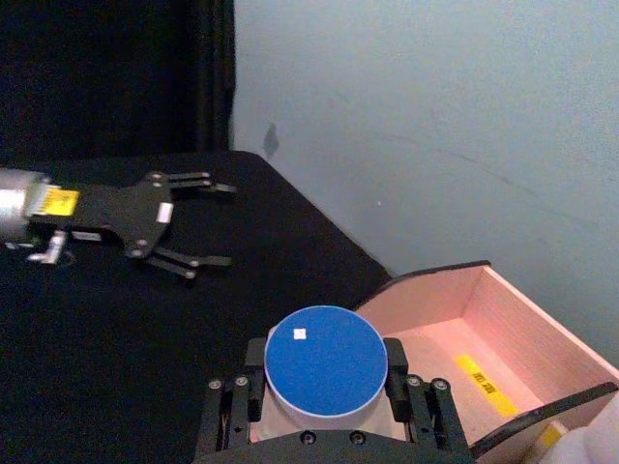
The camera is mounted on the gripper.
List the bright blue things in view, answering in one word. Lid
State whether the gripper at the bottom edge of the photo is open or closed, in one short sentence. It is closed around a round object.
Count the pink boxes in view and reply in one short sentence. There is one pink box.
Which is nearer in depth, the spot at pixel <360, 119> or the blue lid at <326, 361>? blue lid at <326, 361>
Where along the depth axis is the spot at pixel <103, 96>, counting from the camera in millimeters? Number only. 771
